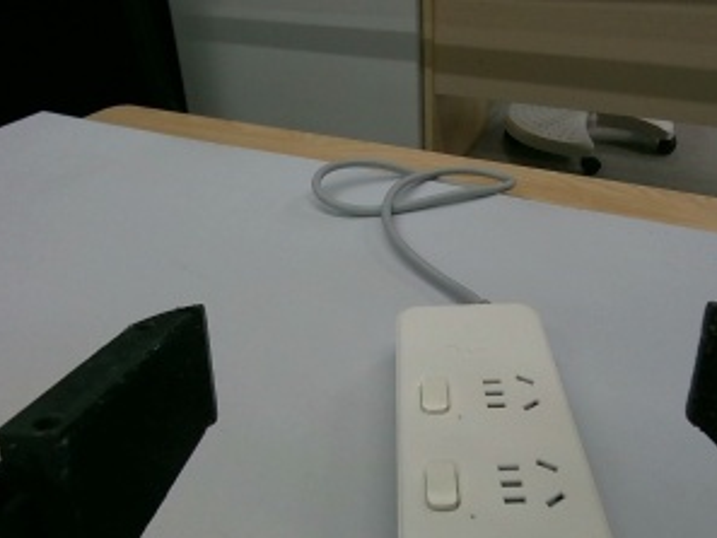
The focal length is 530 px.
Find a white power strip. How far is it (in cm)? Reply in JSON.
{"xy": [503, 519], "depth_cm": 17.6}
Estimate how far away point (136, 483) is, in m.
0.072
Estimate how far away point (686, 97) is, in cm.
121.0
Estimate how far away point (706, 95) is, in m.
1.190
